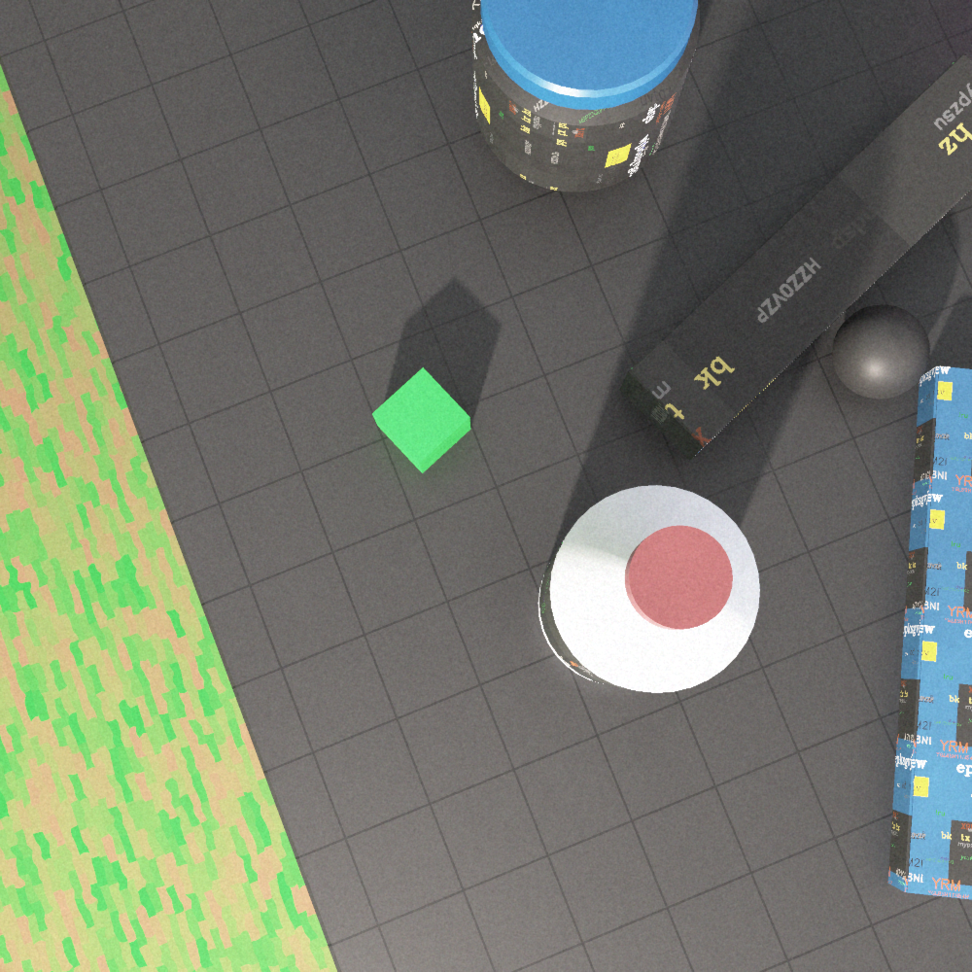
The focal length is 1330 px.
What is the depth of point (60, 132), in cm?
59.6
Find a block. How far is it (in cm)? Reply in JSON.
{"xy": [422, 420], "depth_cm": 55.0}
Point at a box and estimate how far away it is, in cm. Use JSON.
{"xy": [810, 268], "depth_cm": 54.8}
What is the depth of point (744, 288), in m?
0.547
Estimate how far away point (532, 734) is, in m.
0.561
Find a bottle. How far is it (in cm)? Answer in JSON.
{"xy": [650, 591], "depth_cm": 38.2}
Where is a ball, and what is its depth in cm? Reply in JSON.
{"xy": [881, 351], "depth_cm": 54.3}
